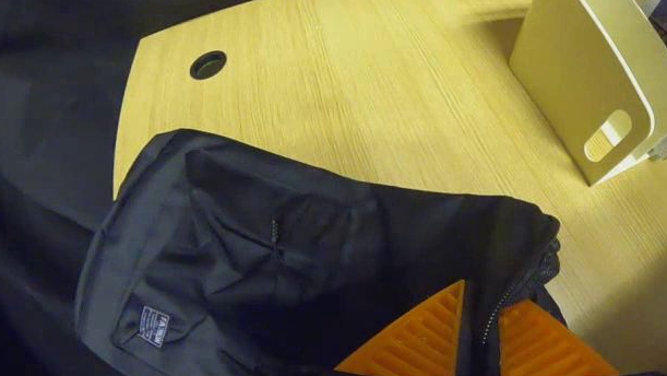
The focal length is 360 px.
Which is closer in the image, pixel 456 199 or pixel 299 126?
pixel 456 199

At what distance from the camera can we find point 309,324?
29.4 centimetres

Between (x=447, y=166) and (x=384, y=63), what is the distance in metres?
0.185

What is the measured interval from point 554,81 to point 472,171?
15.4 centimetres

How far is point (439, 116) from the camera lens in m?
0.382

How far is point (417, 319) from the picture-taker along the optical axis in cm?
11.4

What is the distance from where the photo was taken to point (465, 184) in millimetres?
343

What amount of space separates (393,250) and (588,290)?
0.675 feet

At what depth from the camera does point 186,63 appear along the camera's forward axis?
50.1 centimetres

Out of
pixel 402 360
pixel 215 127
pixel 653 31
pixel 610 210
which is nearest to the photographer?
pixel 402 360

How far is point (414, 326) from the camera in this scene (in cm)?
11.0

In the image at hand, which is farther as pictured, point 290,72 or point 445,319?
point 290,72

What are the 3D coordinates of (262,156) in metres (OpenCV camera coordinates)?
(-0.070, -0.031, 0.334)

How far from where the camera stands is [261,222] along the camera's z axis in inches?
12.93

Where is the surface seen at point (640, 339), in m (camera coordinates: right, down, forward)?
(0.292, 0.203, 0.231)

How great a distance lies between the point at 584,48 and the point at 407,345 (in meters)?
0.332

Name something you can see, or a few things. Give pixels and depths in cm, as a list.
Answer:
- schoolbag (273, 243): 32.5 cm

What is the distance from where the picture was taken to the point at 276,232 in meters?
0.327
